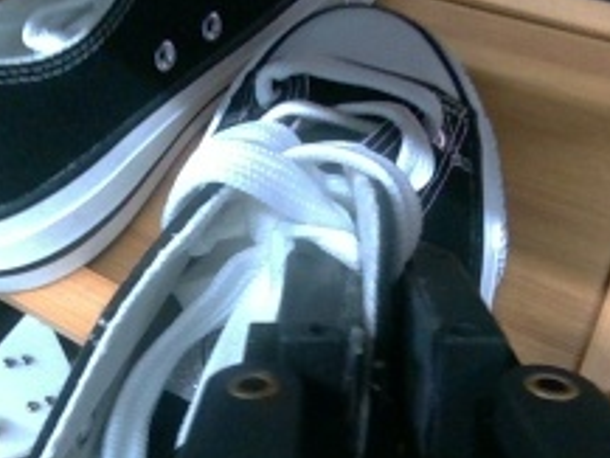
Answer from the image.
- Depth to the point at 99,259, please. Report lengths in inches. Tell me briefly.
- The point at 99,259 appears at a camera distance of 7.5 in.
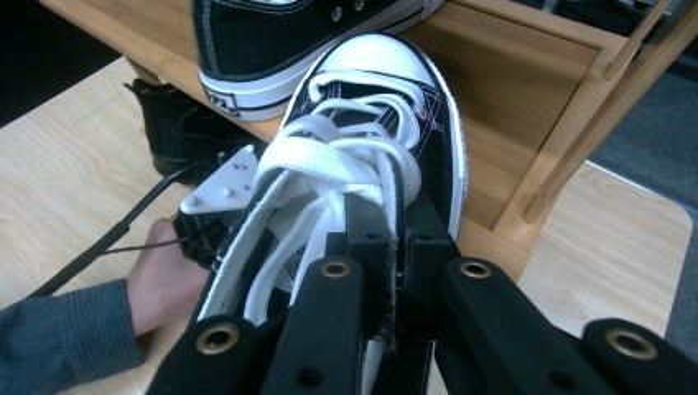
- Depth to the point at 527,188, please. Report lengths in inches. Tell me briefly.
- The point at 527,188 appears at a camera distance of 7.7 in.
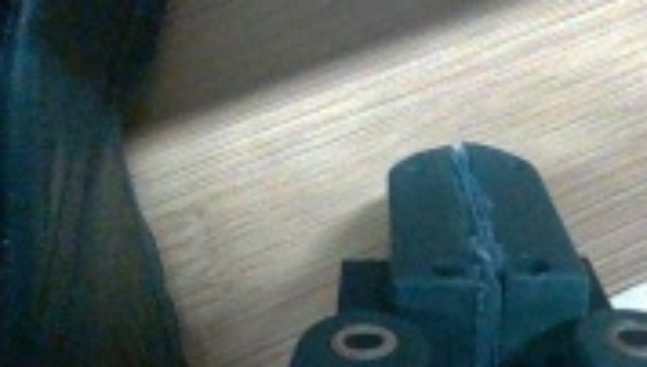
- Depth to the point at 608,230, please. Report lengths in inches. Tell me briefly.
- The point at 608,230 appears at a camera distance of 4.3 in.
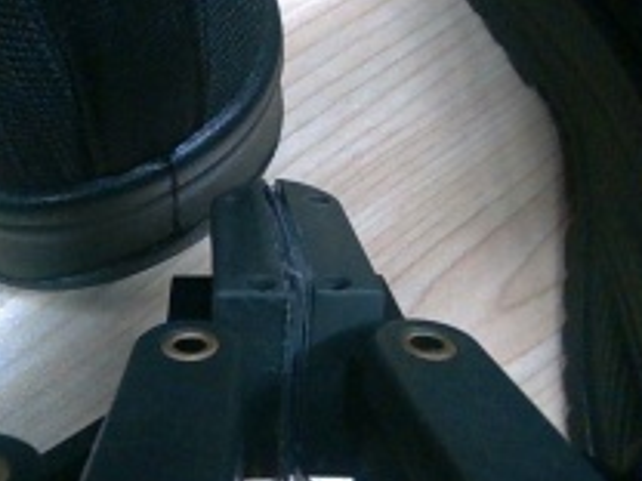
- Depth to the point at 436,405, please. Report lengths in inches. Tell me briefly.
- The point at 436,405 appears at a camera distance of 2.7 in.
